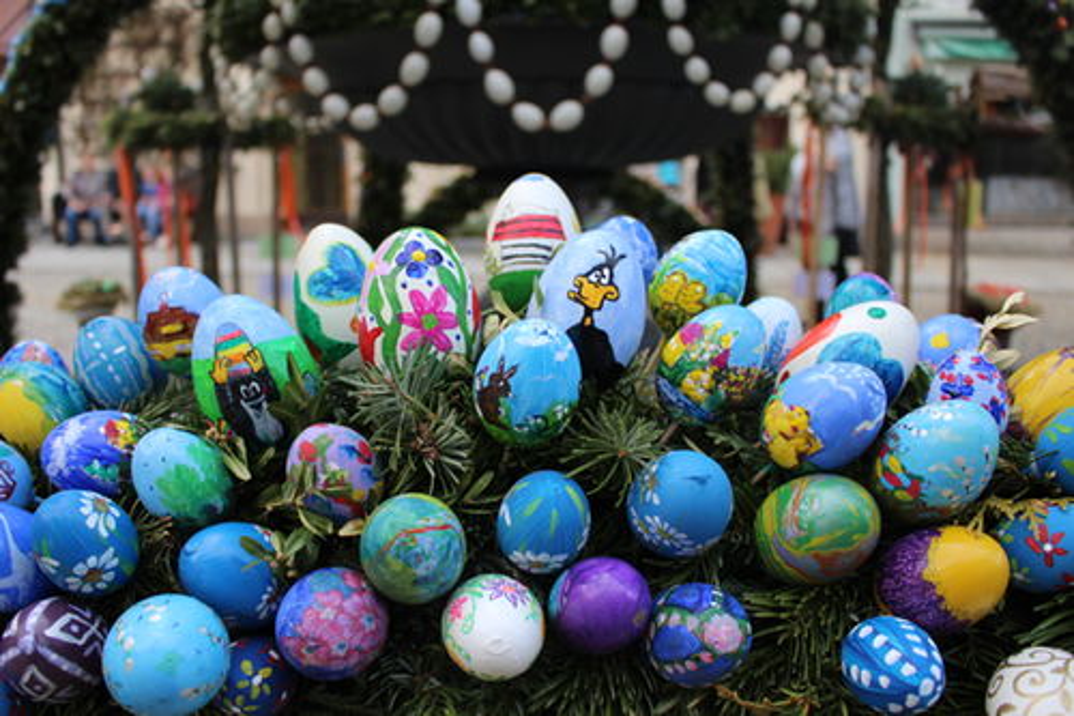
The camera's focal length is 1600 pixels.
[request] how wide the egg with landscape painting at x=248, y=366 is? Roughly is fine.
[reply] around 58 mm
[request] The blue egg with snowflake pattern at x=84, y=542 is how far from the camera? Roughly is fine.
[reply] around 742 mm
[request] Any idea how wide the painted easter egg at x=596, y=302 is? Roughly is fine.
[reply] around 60 mm
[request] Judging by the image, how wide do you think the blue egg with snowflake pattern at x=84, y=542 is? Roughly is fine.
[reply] around 47 mm
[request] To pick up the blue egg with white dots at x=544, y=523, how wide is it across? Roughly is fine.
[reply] around 43 mm
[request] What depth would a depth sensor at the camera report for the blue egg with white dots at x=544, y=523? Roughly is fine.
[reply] around 744 mm
